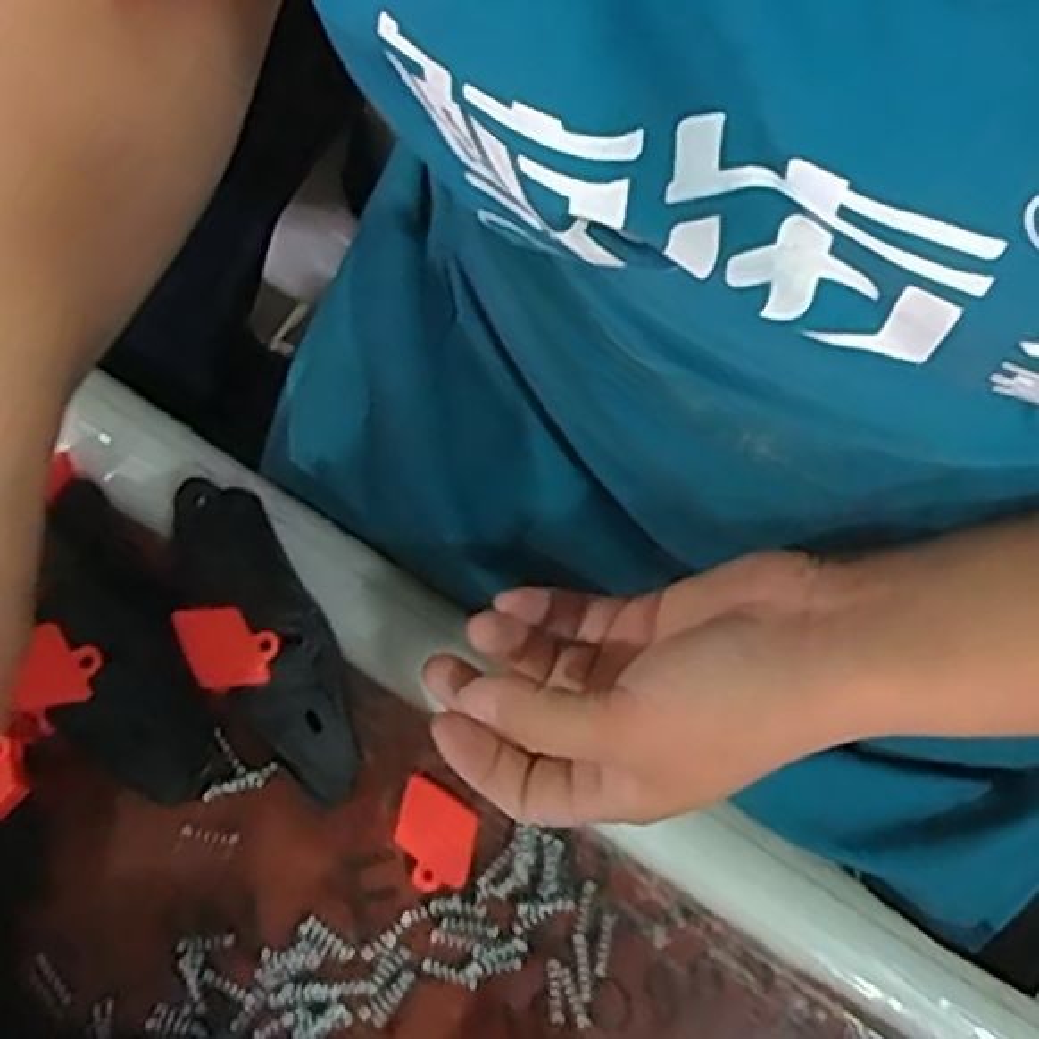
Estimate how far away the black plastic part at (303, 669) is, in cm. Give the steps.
Edges: (206, 480), (318, 800)
Actual size: about 12.9 cm
Size in the image = sqrt((318 - 206)^2 + (800 - 480)^2) = 339 px
Focal length: about 1080 px
Depth = focal length * actual size / size in the image = 1080 * 12.9 / 339 = 41.1 cm
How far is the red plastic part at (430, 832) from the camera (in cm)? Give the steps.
Edges: (425, 775), (425, 893)
Actual size: about 4.5 cm
Size in the image = 893 - 775 = 118 px
Depth = focal length * actual size / size in the image = 1080 * 4.5 / 118 = 41.2 cm
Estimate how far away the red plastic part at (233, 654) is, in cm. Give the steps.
Edges: (177, 640), (281, 640)
Actual size: about 3.9 cm
Size in the image = 281 - 177 = 104 px
Depth = focal length * actual size / size in the image = 1080 * 3.9 / 104 = 40.5 cm
